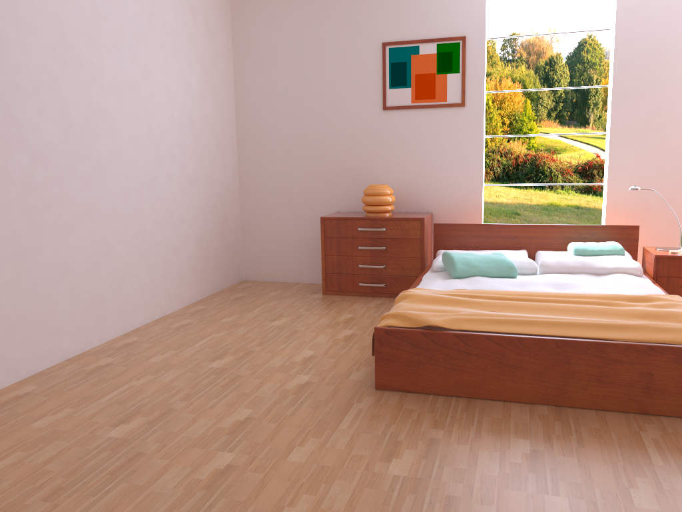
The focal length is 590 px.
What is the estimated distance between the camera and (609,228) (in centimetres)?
416

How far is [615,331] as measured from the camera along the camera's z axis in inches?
98.1

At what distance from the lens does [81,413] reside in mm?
2535

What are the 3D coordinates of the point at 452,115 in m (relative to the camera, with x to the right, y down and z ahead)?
(0.87, -1.09, 4.58)

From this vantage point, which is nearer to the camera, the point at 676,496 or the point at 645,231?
the point at 676,496

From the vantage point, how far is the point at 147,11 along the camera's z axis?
3863 mm

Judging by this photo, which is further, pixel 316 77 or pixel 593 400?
pixel 316 77

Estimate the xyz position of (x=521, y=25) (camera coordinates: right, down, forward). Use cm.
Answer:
(190, -244, 624)

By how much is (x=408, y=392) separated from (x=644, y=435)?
958mm

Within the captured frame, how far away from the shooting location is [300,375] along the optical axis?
2932 millimetres

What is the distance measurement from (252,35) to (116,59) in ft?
5.34

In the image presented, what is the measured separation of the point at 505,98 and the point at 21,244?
5093mm

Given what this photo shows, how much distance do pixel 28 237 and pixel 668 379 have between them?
9.85 ft

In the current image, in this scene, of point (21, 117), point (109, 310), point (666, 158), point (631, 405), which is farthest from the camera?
point (666, 158)

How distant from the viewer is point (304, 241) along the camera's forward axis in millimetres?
5102

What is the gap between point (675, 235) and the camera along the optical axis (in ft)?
14.0

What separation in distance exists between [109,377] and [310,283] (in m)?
2.40

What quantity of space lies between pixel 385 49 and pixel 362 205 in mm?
1243

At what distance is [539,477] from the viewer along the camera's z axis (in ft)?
6.43

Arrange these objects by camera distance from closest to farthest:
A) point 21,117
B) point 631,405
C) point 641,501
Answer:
point 641,501 → point 631,405 → point 21,117

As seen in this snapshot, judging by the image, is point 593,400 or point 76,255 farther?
point 76,255

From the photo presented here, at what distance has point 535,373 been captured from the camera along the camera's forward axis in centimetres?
251

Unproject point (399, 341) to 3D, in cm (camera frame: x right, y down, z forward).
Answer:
(26, 38, 266)
